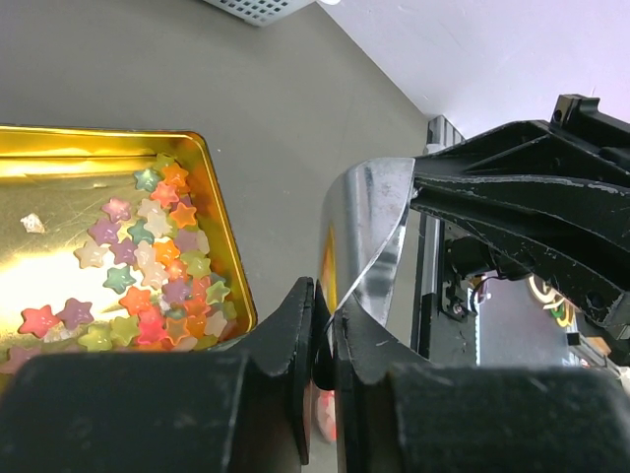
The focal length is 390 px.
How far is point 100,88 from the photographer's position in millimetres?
323

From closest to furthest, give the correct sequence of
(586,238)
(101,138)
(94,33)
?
(586,238)
(101,138)
(94,33)

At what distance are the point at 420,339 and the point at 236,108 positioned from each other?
0.385 meters

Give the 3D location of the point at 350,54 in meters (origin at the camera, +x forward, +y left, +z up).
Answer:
(0.609, -0.049, 0.290)

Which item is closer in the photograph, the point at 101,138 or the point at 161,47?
the point at 101,138

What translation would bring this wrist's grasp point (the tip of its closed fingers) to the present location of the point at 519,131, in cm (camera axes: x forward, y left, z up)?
(5.5, -10.6, 7.6)

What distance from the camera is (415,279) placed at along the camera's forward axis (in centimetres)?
55.6

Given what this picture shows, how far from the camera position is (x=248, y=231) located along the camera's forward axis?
0.385 meters

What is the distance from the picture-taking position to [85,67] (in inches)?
12.57

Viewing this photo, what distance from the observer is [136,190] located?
0.312m

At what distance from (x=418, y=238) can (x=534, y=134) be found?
1.307 ft

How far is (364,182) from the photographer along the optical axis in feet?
0.500

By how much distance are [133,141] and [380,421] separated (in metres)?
0.316

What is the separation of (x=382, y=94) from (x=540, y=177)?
20.73 inches

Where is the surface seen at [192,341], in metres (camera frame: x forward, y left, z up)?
(0.299, 0.100, -0.081)

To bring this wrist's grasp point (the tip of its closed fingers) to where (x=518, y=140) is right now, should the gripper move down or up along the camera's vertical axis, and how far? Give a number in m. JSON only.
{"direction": "up", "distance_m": 0.071}

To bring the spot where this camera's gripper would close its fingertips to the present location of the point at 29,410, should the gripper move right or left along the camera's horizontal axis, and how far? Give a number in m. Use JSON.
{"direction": "left", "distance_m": 0.025}

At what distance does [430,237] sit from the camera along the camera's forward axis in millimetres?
600

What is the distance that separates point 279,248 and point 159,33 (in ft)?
0.805

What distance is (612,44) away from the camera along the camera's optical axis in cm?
59.7

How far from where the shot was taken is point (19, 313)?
0.792ft

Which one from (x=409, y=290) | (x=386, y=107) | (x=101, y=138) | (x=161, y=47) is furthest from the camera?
(x=386, y=107)

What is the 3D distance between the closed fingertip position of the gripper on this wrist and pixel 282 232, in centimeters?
26.9

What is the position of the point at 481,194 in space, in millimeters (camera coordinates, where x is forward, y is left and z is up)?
(180, -76, 20)

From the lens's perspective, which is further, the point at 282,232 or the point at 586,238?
the point at 282,232

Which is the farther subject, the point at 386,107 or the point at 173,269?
the point at 386,107

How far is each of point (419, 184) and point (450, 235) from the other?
0.453 m
